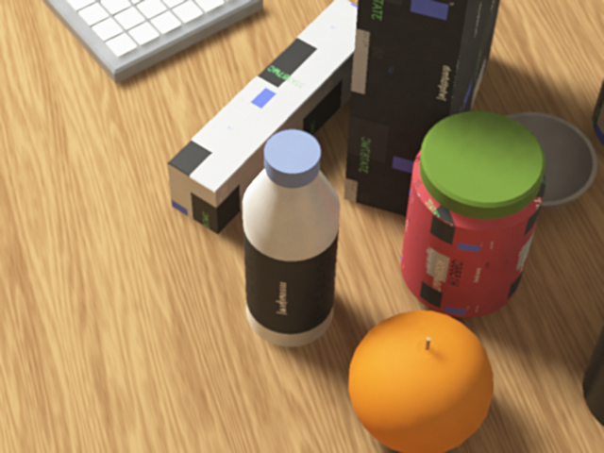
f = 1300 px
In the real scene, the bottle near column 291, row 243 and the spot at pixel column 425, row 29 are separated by 14.1 cm, point to point.
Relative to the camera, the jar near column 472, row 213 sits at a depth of 73.0 cm.
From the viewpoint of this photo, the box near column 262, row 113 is 85.3 cm away.
